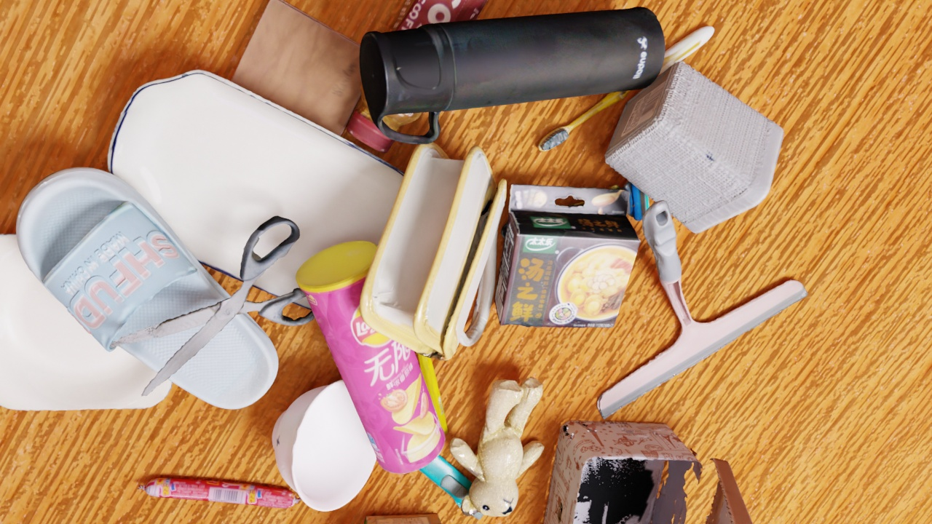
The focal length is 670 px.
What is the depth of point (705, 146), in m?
0.536
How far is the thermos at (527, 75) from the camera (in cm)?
53.6
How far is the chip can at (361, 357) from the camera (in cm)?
58.9
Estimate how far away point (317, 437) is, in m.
0.594
